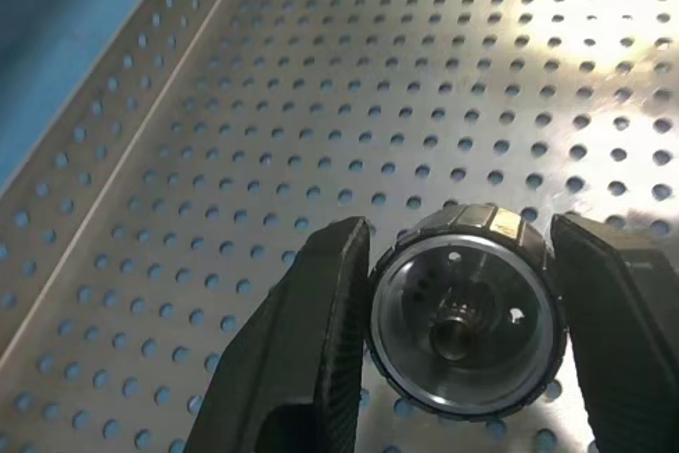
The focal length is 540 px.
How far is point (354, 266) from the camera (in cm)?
8.4
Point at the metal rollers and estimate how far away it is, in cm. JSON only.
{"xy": [466, 309], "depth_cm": 9.5}
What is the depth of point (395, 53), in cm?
26.0
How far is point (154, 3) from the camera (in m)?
0.276
